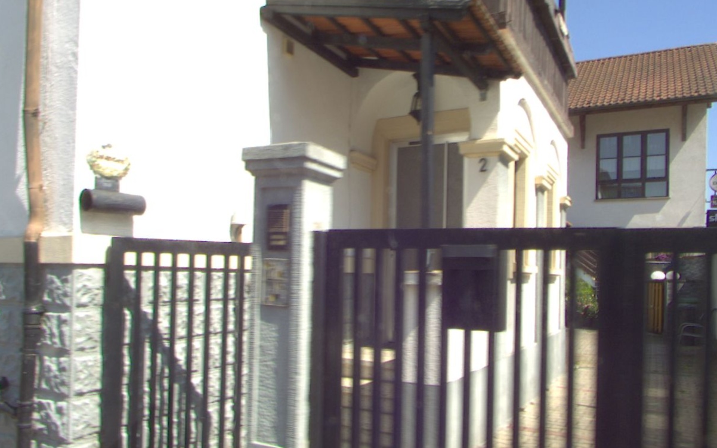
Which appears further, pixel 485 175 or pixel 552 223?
pixel 552 223

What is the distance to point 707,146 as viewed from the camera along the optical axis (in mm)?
19222

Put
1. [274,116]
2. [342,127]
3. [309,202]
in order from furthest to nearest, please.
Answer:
1. [342,127]
2. [274,116]
3. [309,202]

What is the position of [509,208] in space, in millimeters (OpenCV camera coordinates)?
(1463, -137, 5749)

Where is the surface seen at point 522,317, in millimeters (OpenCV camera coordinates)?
(610, 336, 2188)

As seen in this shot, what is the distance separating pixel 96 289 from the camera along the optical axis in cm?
322

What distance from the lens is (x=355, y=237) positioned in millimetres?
2534

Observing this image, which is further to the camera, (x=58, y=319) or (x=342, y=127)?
(x=342, y=127)

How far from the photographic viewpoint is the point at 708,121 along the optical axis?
19280mm

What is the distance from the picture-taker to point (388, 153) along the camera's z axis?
260 inches

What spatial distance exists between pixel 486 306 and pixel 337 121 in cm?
386

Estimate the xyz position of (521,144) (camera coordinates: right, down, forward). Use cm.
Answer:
(176, -82, 647)

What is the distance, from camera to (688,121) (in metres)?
19.3

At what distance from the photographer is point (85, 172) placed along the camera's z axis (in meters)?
3.25

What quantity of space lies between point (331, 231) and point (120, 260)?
1355 mm

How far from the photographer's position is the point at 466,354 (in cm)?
438

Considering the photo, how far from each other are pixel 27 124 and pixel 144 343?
1.41m

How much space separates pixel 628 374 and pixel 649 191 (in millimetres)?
12388

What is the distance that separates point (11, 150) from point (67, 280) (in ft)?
3.17

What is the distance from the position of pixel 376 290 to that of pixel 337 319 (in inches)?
10.9

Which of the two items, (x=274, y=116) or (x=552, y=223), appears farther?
(x=552, y=223)

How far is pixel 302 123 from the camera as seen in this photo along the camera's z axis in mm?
5213

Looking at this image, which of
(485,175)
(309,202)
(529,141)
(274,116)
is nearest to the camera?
(309,202)
